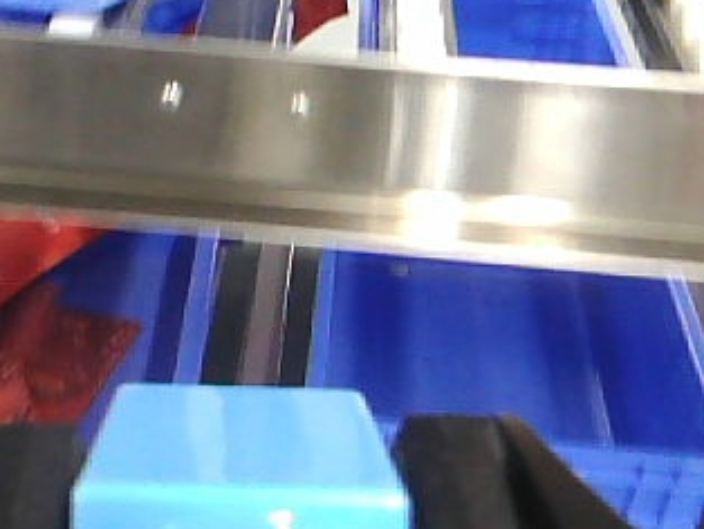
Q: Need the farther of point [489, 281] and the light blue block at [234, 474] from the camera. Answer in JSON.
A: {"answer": "point [489, 281]"}
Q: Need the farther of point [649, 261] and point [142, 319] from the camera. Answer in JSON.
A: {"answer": "point [142, 319]"}
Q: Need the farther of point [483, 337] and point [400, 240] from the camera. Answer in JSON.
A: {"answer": "point [483, 337]"}
